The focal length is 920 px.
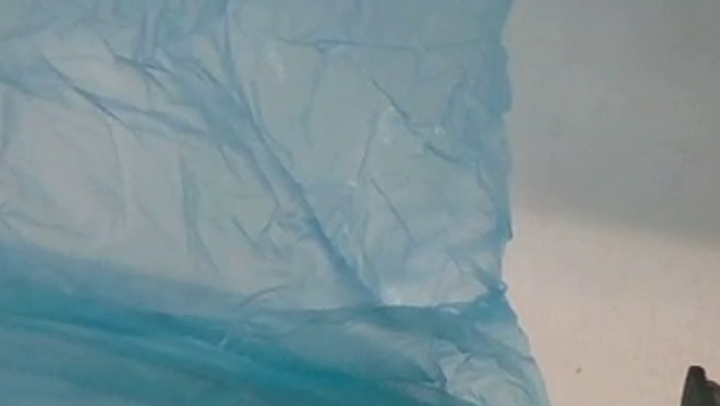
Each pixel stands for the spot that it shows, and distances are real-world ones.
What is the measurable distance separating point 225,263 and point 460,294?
0.063 meters

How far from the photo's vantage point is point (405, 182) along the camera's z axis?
24.7cm

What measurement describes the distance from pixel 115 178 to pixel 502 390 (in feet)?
0.403

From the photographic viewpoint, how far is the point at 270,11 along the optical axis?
10.21 inches

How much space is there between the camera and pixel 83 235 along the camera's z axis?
27.5cm

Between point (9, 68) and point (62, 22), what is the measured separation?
22 mm

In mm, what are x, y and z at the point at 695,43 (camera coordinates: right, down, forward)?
(76, -37, 202)

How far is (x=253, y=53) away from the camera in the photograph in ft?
0.853

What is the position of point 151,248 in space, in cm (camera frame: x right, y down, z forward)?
(-5.5, 1.3, 26.4)

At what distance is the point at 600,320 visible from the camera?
22.2 cm

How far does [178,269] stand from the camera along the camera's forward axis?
0.258 m

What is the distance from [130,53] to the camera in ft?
0.904

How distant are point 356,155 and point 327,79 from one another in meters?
0.022

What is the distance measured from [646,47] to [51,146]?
17.1cm

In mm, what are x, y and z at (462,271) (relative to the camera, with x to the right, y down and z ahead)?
(28, 18, 244)

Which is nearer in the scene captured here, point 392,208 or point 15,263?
point 392,208

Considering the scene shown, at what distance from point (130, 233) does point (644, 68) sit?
146 mm

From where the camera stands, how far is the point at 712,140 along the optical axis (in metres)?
0.199

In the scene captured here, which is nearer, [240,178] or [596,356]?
[596,356]

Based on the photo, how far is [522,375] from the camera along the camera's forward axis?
9.41 inches
